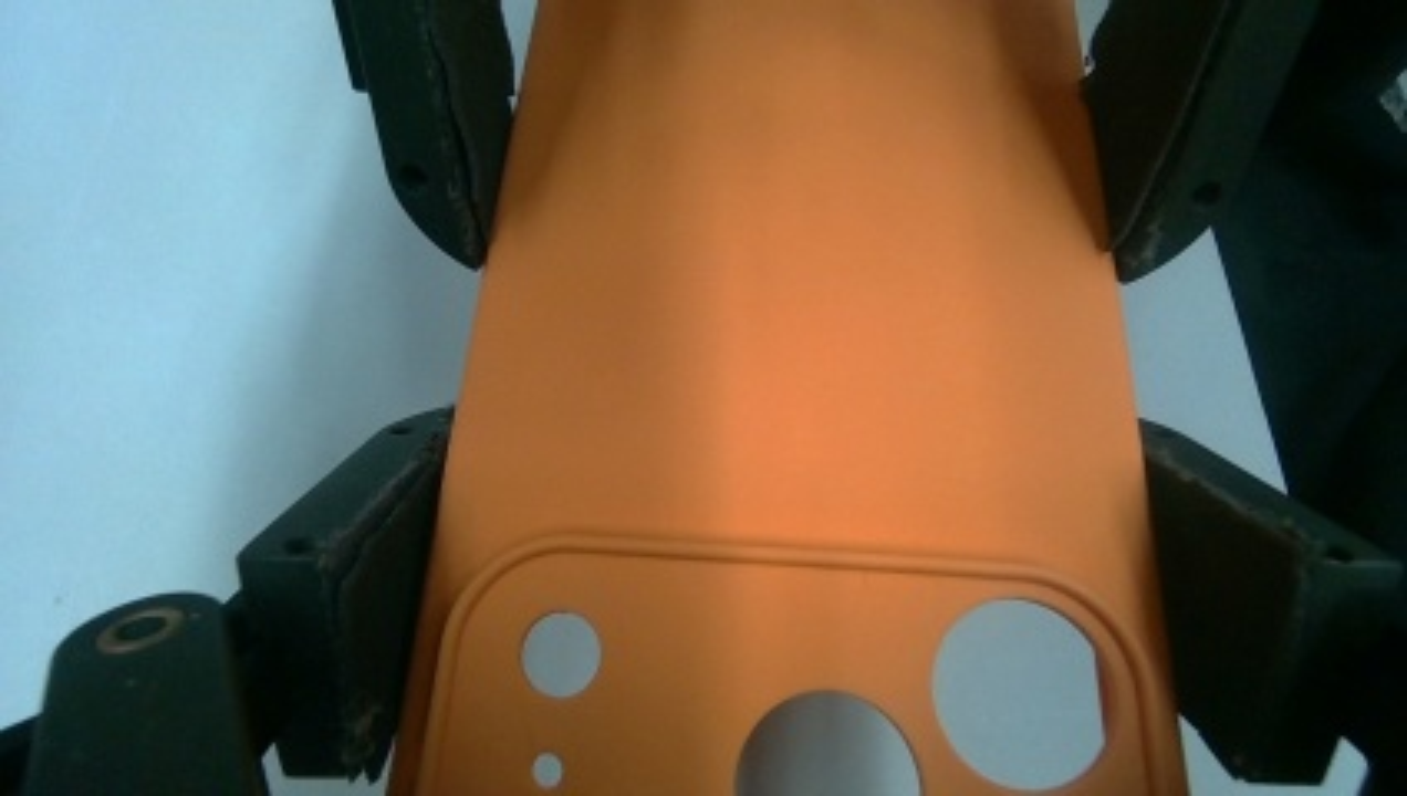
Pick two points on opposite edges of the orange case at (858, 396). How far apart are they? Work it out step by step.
True size ≈ 6.8 cm
Edges: (464, 398), (1131, 395)
Apparent size = √((1131 − 464)² + (398 − 395)²) = 667 px
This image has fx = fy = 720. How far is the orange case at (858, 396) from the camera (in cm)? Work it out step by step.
Depth = focal length × true size / apparent size = 720 × 6.8 / 667 = 7.3 cm
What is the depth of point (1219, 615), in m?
0.064
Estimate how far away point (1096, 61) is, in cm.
8.7
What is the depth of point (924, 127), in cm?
8.7
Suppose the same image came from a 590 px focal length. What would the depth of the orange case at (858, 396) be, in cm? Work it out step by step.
Depth = focal length × true size / apparent size = 590 × 6.8 / 667 = 6.0 cm
